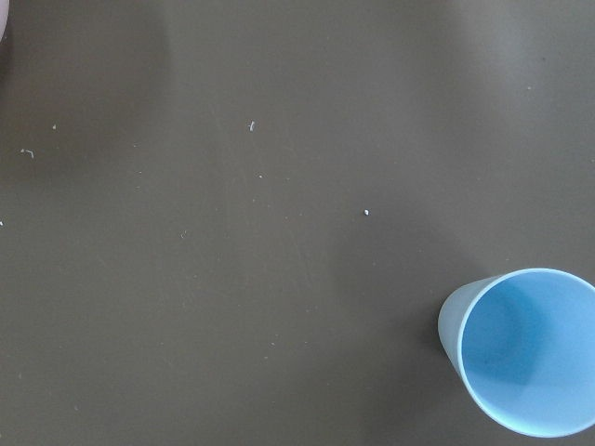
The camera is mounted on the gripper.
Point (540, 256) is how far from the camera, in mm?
About 283 mm.
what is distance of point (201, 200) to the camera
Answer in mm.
The camera is 304 mm from point (201, 200).
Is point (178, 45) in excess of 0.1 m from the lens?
Yes
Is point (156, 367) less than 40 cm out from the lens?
Yes
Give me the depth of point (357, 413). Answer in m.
0.283 m, roughly.
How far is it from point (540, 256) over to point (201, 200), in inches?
9.1 in or so.
